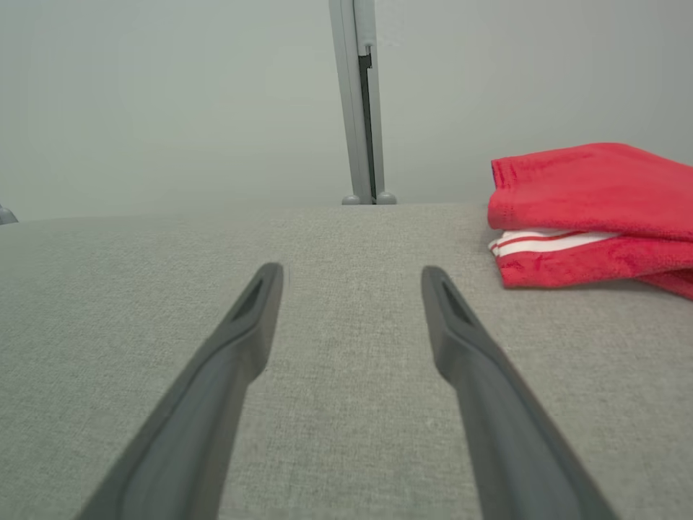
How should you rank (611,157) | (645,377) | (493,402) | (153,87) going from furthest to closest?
(153,87)
(611,157)
(645,377)
(493,402)

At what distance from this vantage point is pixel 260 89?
0.63 meters

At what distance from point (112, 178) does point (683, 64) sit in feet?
3.61

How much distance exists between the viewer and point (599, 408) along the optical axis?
0.17 m

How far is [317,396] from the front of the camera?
0.20 meters

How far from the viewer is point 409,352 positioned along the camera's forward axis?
21.2cm

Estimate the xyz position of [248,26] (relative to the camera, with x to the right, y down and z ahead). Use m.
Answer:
(-0.162, -0.386, 0.578)

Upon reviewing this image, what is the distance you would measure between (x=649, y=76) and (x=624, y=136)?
9.0cm

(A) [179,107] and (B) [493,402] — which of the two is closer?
(B) [493,402]

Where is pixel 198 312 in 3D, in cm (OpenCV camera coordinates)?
(-11.0, 3.9, 26.5)

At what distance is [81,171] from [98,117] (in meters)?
0.17

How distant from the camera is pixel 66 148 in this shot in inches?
31.60

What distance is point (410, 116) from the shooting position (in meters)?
0.61

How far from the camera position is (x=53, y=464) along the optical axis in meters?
0.18

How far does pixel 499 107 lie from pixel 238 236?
478 mm

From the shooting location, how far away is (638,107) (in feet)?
1.73

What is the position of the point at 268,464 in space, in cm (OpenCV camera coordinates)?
(-3.7, 9.8, 17.0)

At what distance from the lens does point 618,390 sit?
0.583 feet

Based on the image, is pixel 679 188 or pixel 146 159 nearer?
pixel 679 188

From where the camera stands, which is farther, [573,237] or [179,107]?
[179,107]

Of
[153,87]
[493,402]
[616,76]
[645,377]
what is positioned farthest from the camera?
[153,87]

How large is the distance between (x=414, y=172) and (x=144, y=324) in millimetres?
541

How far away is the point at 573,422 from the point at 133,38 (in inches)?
32.58
